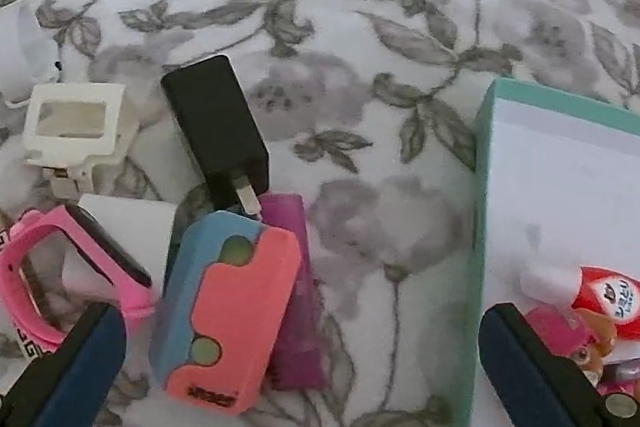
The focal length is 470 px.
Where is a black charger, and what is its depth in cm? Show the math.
Pixel: (218, 123)
Edges: (189, 150), (255, 122)
Size in the image = sqrt((255 - 189)^2 + (150 - 122)^2) = 72 px
Real size ≈ 2.8 cm
Distance from the camera = focal length * real size / size in the image = 470 * 2.8 / 72 = 18.3 cm
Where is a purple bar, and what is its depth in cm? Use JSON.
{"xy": [294, 304], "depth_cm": 17.4}
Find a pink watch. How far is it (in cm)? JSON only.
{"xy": [64, 277], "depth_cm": 16.1}
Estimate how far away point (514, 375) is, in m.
0.09
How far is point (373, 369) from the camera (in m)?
0.17
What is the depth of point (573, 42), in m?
0.25
